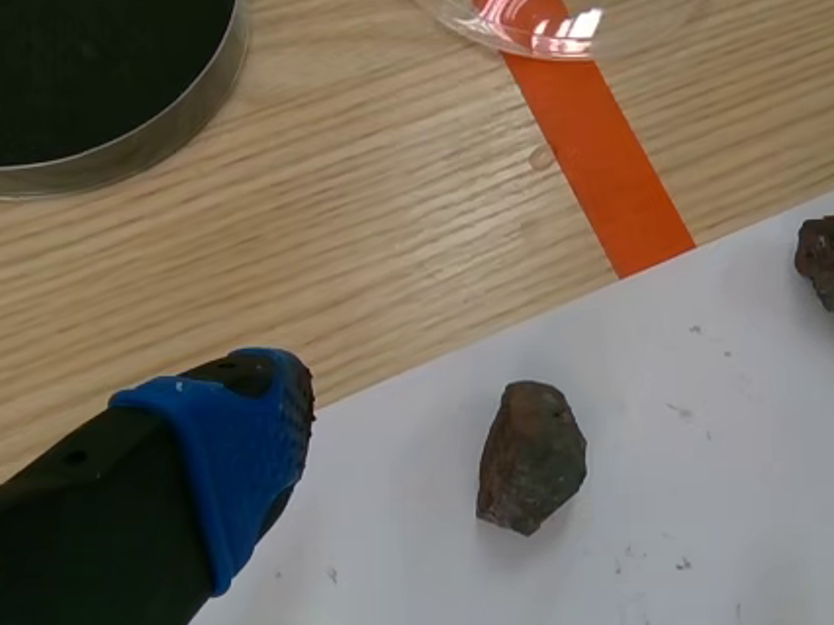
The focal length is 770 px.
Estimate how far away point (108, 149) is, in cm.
15.4
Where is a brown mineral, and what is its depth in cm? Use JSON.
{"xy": [535, 445], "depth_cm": 13.2}
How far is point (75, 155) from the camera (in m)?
0.152
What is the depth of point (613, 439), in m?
0.158
